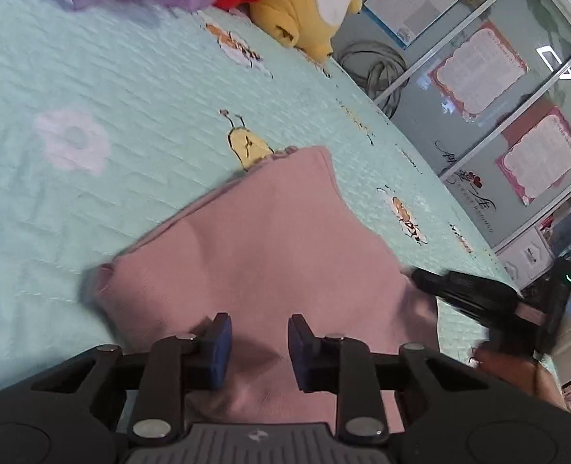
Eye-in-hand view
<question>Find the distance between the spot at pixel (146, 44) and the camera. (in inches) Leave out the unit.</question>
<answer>12.0</answer>
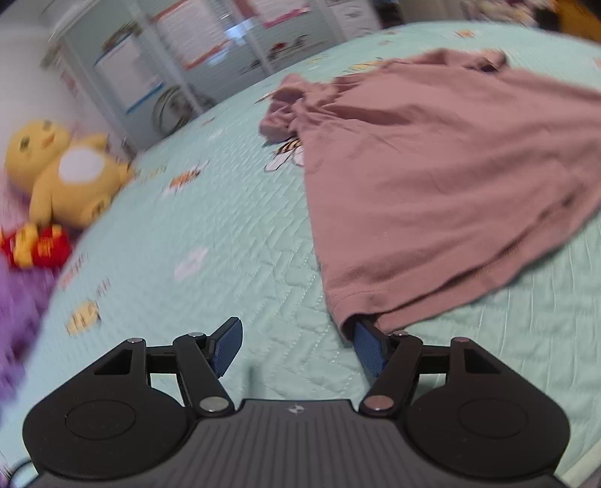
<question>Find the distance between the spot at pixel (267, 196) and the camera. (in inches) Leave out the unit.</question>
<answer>12.7</answer>
